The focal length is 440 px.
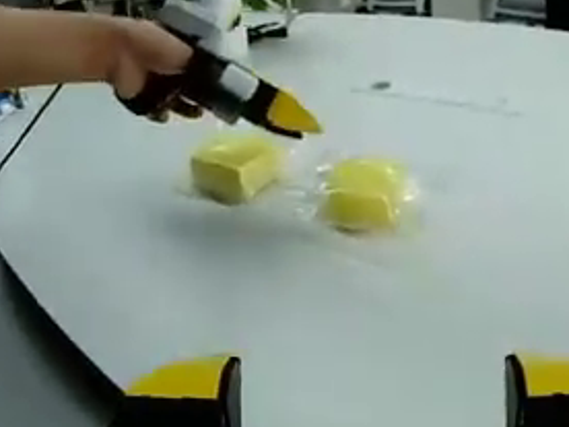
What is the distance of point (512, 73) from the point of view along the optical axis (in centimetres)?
68.4

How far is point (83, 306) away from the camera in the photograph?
15.08 inches

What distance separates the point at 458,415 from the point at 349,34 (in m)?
1.006

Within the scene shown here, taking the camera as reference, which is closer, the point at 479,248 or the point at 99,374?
the point at 99,374

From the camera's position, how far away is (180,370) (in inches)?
3.98

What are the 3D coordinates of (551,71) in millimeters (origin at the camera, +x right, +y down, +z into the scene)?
(490, -262, 667)

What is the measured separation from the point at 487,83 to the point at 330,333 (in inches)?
21.68

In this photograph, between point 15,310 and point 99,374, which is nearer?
point 99,374

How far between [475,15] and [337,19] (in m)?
2.139

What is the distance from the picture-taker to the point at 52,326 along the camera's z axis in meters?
0.369

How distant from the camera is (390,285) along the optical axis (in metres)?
0.343

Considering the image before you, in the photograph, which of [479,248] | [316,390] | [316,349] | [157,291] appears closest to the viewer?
[316,390]

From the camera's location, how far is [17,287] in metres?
0.426

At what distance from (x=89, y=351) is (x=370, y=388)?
0.763ft

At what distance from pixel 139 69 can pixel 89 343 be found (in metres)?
0.239

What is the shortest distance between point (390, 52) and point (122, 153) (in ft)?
1.908

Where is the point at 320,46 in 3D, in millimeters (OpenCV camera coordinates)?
(77, -395, 979)

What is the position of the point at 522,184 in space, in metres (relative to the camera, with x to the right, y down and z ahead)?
(0.251, -0.027, 0.412)

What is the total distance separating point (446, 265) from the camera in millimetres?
347

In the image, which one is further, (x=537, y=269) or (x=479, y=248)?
(x=479, y=248)

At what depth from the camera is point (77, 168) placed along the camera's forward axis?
0.643 metres

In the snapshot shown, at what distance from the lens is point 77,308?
382 millimetres

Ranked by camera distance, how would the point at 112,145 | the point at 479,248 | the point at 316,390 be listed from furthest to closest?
the point at 112,145
the point at 479,248
the point at 316,390
